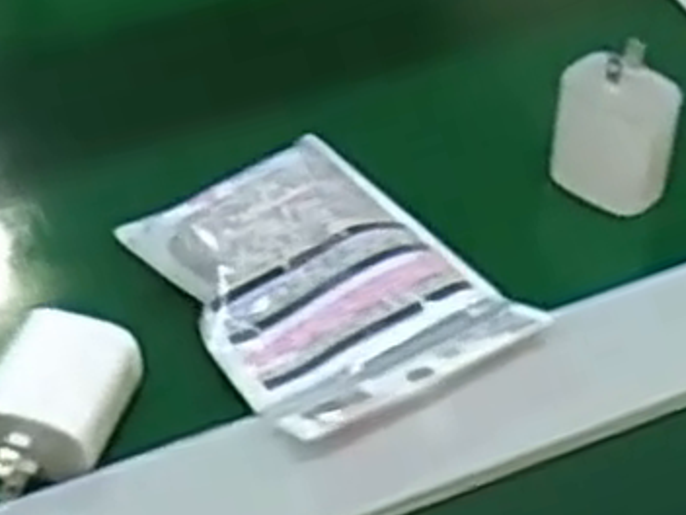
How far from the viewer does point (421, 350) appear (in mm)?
469

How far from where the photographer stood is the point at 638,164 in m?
0.522

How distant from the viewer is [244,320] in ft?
1.561

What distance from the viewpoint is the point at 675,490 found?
0.696 meters

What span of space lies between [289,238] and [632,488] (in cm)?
29.0

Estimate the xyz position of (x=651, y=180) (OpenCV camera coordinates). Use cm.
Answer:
(11.5, -2.9, 52.9)

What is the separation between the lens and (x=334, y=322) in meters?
0.478

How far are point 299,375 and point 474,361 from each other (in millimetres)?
58

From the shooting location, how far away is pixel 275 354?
0.473m

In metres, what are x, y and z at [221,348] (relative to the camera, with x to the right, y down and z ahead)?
(-0.041, 0.031, 0.474)

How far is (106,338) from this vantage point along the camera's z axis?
46.3 cm

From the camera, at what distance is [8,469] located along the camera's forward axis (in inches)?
17.06

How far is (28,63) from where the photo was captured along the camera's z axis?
2.461 feet

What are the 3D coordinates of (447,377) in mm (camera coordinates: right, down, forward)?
(34, 39, 454)
